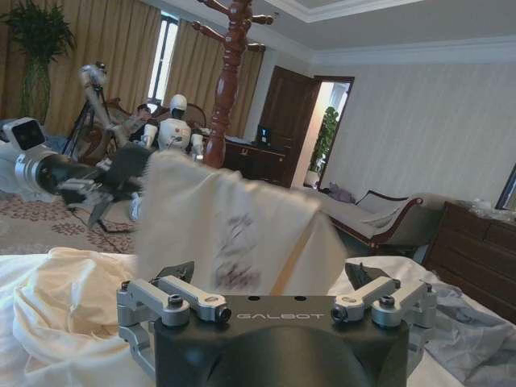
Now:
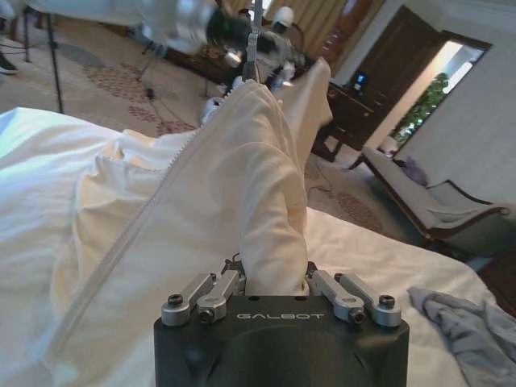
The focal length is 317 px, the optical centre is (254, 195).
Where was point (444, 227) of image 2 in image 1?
[382, 232]
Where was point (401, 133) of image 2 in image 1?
[318, 165]
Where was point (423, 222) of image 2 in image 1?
[364, 234]
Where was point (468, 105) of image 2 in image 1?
[358, 126]
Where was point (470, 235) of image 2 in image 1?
[404, 231]
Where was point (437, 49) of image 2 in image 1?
[316, 91]
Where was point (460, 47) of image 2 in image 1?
[333, 84]
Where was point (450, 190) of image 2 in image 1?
[374, 199]
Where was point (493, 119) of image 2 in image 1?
[380, 131]
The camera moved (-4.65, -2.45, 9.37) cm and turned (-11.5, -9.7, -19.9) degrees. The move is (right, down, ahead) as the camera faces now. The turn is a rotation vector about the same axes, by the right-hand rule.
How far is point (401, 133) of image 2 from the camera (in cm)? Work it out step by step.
In image 1: (318, 165)
Lens distortion: small
Corrected for the turn = (318, 165) rotated by (11.5, 9.7, 19.9) degrees = (397, 132)
Shift in x = 397 − 401 = -4 px, too small to triangulate
Depth ≈ 562.2 cm
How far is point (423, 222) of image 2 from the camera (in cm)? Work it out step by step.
In image 1: (364, 234)
Lens distortion: small
Corrected for the turn = (364, 234) rotated by (11.5, 9.7, 19.9) degrees = (415, 219)
Shift in x = 415 − 423 = -8 px, too small to triangulate
Depth ≈ 299.1 cm
